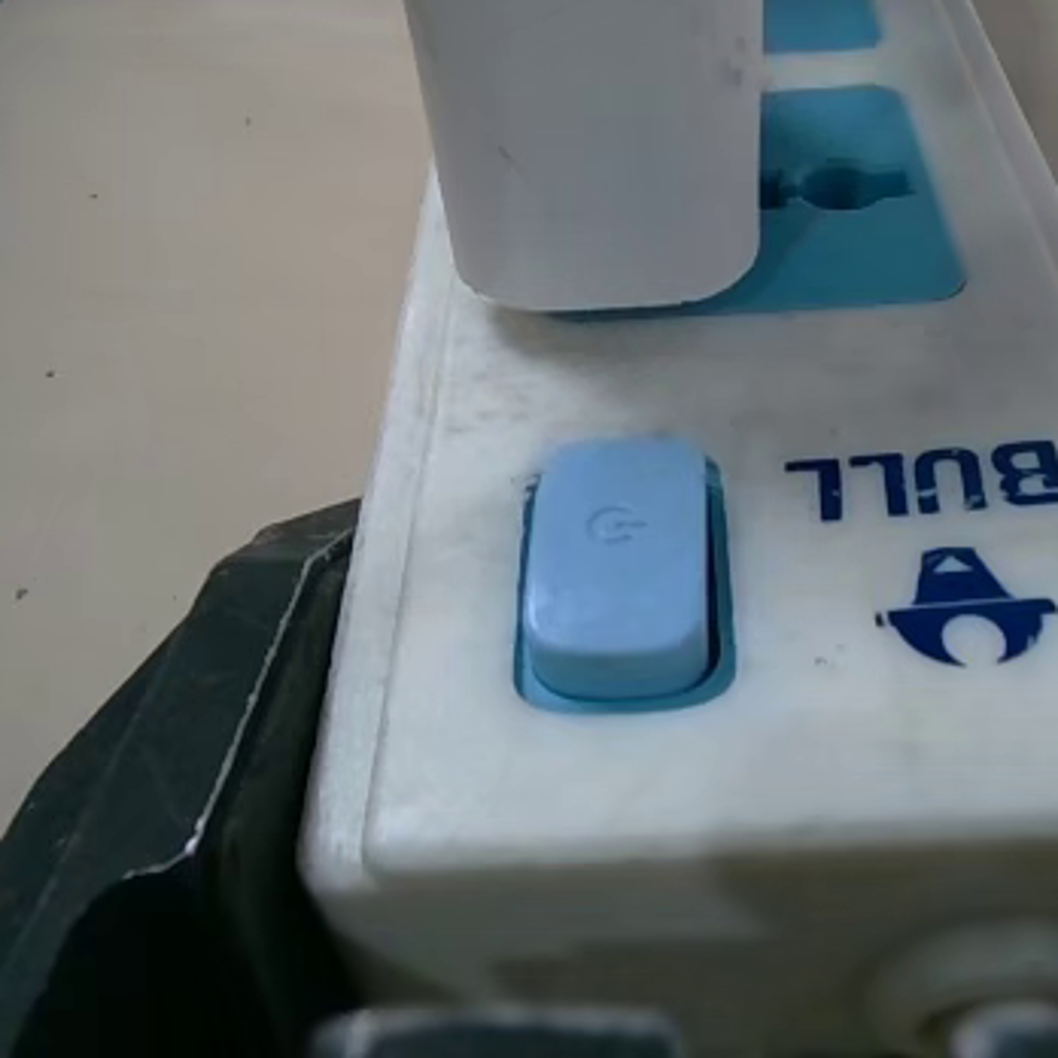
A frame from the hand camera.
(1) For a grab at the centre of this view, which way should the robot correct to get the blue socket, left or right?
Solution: right
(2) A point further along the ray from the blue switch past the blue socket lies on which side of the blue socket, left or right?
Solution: right
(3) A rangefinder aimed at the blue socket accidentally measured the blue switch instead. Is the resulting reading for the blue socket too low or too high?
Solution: too low
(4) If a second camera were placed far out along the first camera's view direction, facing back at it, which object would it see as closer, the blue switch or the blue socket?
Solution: the blue socket
